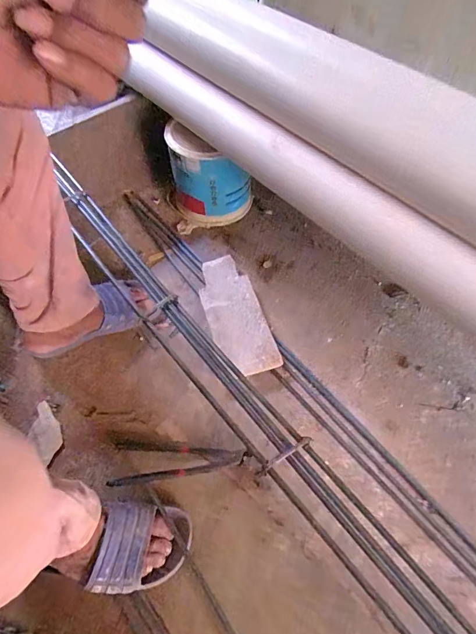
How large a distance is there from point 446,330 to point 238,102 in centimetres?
58.4

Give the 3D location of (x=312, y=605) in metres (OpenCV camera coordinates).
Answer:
(0.106, 0.411, 0.533)

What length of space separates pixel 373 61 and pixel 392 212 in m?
0.25

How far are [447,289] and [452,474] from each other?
338 mm

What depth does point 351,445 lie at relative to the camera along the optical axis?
2.071 ft

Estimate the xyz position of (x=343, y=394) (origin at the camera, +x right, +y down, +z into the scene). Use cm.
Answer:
(19.1, 14.0, 68.1)

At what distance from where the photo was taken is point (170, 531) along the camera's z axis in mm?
553

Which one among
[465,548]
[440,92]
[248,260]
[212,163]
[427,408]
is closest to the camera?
[440,92]

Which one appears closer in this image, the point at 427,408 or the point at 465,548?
the point at 465,548

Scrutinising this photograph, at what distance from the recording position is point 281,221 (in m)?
0.92

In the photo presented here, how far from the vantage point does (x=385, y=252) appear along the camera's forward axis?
1.736 ft

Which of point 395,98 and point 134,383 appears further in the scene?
point 134,383

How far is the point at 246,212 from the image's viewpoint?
0.93m

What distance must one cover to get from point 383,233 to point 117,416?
53.1 centimetres

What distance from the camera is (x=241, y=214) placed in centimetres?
92.5

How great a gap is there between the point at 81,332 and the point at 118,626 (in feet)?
1.50

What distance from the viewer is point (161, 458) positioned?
2.033 feet

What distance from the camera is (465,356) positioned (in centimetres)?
72.4

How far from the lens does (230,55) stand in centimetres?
60.7

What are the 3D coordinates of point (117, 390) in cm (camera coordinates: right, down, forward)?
(-22.4, 13.6, 69.5)

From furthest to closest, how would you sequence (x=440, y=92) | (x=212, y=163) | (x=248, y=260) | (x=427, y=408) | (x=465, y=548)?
(x=248, y=260) → (x=212, y=163) → (x=427, y=408) → (x=465, y=548) → (x=440, y=92)

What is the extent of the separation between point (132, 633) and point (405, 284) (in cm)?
59.6

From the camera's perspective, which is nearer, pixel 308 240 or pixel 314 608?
pixel 314 608
